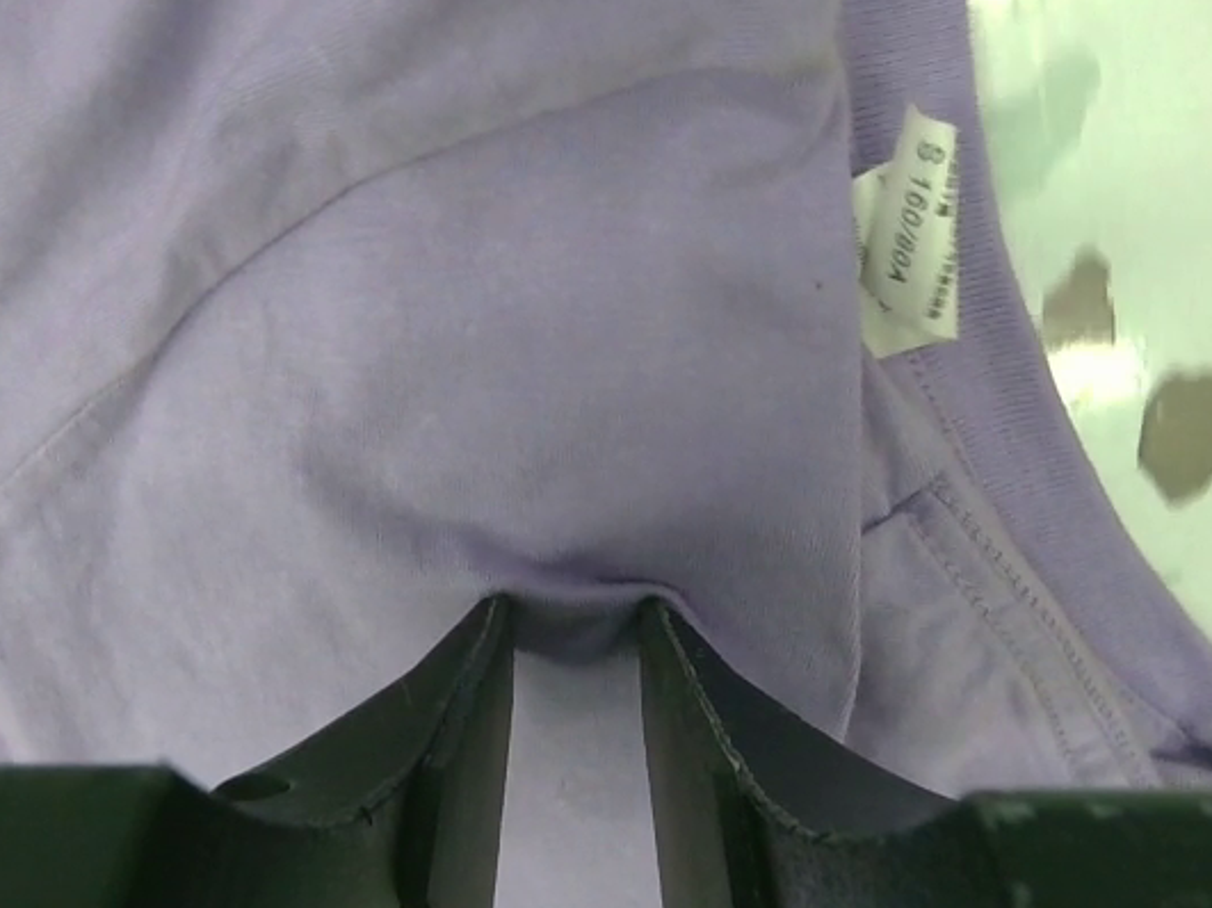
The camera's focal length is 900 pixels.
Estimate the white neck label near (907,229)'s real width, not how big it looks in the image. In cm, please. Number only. 1.3
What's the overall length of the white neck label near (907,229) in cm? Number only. 3.2
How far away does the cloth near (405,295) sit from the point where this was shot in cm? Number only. 13.3
